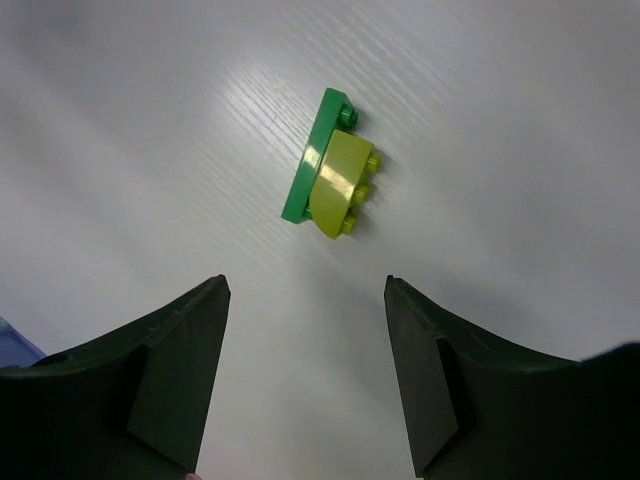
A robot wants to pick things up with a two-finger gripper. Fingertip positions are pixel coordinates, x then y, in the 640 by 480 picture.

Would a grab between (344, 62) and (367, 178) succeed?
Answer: No

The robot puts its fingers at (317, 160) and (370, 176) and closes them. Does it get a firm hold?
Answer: No

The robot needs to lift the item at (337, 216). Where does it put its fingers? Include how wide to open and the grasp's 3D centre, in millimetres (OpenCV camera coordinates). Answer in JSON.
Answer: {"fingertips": [[293, 149], [396, 188]], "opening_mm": 57, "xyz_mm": [10, -37, 200]}

